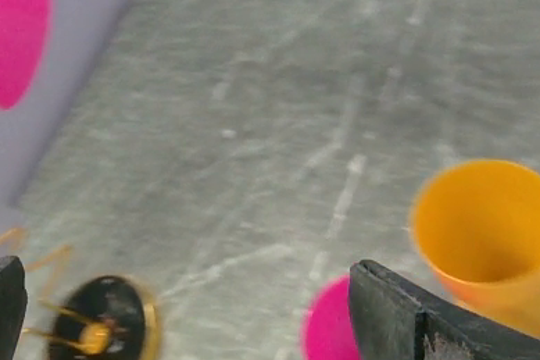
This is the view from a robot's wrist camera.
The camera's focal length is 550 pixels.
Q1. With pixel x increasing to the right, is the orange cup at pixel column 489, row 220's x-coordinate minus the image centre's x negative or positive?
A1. Positive.

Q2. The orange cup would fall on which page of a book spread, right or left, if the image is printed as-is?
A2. Right.

